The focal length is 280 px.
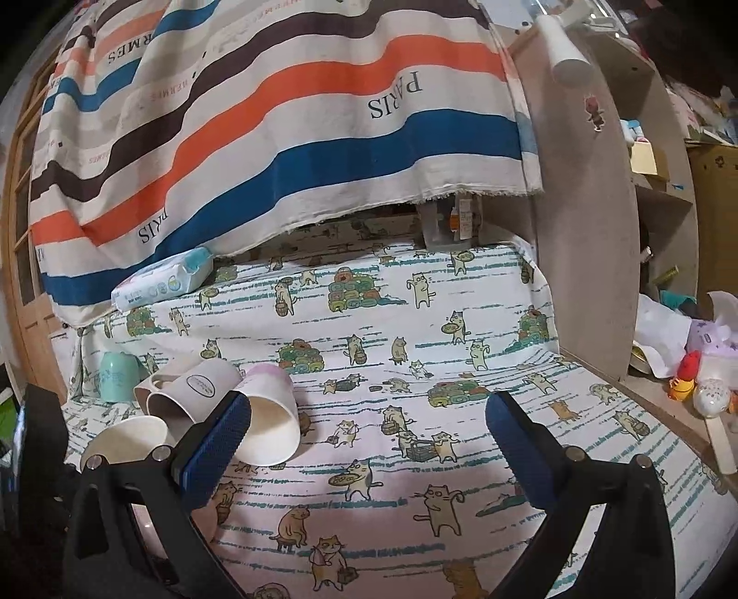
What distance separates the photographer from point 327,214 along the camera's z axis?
0.359 meters

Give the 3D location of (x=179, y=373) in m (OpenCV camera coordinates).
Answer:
(-0.241, 0.079, 0.295)

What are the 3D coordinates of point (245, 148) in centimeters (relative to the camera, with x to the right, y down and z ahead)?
(-19.6, -25.7, 36.2)

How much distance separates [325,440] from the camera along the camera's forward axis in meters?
0.265

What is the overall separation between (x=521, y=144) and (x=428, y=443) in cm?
40.6

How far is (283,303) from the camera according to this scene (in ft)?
1.323

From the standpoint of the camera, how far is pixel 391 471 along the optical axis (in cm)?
21.1

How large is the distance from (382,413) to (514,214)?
389 millimetres

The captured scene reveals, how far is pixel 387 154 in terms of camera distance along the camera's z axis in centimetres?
37.7

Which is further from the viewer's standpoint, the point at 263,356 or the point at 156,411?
the point at 263,356

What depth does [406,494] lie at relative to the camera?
185 millimetres

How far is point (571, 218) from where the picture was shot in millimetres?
301

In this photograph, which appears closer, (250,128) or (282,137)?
(282,137)

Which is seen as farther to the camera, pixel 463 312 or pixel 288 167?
pixel 463 312

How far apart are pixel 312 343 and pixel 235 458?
0.711ft

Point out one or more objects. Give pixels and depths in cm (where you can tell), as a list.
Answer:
- wipes pack [162,279]: 37.8 cm
- mint cup [116,376]

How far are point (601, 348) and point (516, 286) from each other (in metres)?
0.176

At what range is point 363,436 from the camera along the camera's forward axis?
265 millimetres
